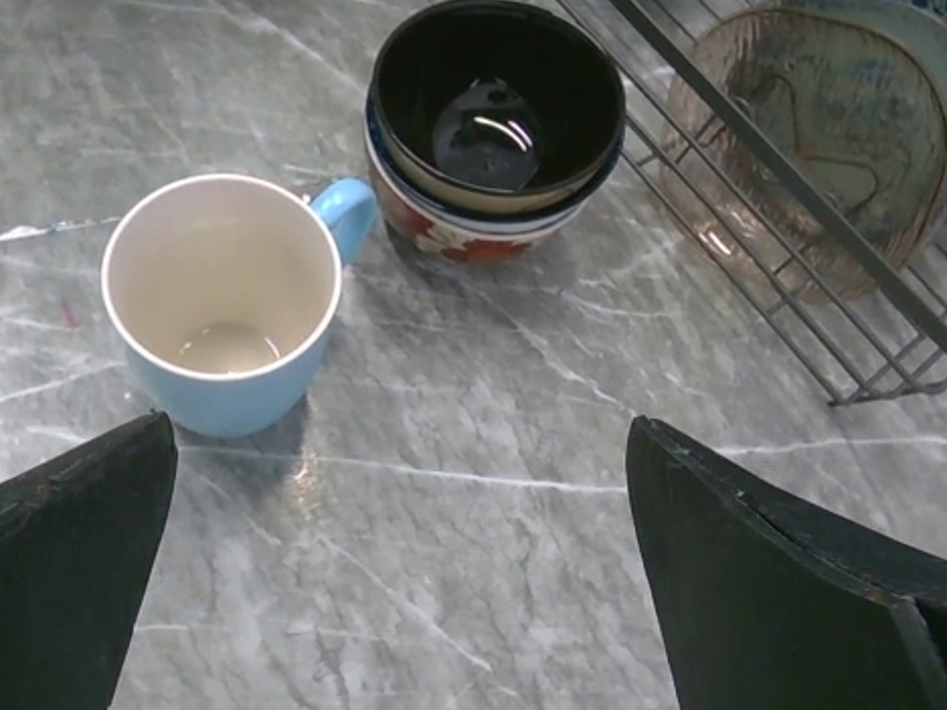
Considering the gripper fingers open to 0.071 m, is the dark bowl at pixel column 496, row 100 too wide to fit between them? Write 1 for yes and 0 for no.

1

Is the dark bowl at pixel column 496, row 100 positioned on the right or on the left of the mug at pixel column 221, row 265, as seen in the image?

right

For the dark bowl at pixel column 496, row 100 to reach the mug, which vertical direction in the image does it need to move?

down

